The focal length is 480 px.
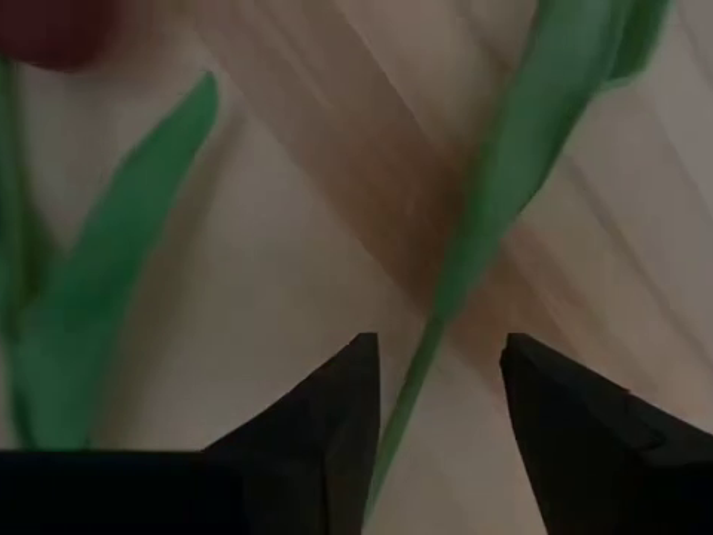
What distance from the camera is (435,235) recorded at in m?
0.114

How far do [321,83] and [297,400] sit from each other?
0.072m

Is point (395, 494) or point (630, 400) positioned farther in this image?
point (395, 494)

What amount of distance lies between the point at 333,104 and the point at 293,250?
0.035 metres

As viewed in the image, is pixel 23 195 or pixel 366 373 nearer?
pixel 366 373

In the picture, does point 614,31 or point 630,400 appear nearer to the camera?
point 630,400

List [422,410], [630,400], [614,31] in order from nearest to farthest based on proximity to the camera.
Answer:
1. [630,400]
2. [614,31]
3. [422,410]

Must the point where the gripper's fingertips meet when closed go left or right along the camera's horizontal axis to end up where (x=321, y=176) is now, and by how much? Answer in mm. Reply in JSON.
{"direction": "left", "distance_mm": 29}

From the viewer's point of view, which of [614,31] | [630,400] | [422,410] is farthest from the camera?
[422,410]

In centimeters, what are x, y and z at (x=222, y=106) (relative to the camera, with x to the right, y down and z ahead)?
(-3.0, -3.6, 11.2)

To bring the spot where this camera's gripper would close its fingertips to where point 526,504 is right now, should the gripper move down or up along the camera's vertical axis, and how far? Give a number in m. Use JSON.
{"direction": "down", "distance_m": 0.045}

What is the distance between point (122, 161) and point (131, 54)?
2.3 cm

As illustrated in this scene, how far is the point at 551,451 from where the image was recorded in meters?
0.077

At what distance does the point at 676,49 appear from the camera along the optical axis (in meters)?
0.103

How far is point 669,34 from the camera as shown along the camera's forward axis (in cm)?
10.3

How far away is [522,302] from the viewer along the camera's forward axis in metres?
0.115

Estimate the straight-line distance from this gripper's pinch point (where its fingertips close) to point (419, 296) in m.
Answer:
0.016

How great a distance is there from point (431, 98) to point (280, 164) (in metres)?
0.038

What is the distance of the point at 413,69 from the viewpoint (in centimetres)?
10.8

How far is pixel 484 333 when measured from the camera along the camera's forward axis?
0.385 feet

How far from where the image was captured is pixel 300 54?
10.9 centimetres

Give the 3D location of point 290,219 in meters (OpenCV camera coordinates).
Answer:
(-0.015, -0.011, 0.115)

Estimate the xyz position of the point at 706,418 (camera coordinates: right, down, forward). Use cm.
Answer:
(9.2, 4.0, 11.8)

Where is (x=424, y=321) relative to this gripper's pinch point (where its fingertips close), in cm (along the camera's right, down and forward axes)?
(-0.4, -0.6, 1.0)

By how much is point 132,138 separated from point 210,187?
20 millimetres

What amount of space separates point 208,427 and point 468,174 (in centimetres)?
9.1

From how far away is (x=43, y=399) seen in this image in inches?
4.55
